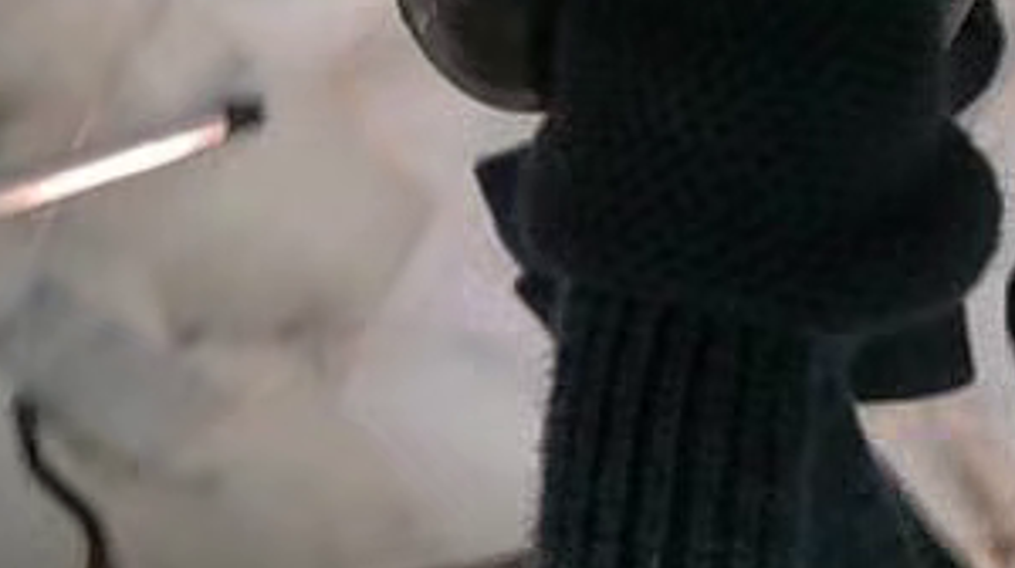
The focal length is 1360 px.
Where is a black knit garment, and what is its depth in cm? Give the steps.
Location: (756, 194)
Edge pixels: (553, 112), (958, 135)
Span in pixels = sqrt((958 - 553)^2 + (135 - 112)^2) = 406 px
Real span ≈ 2.0 cm
Depth = focal length * real span / span in pixels = 1360 * 2.0 / 406 = 6.7 cm
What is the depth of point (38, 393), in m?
1.250
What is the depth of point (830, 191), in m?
0.062
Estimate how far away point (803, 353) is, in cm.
6.4
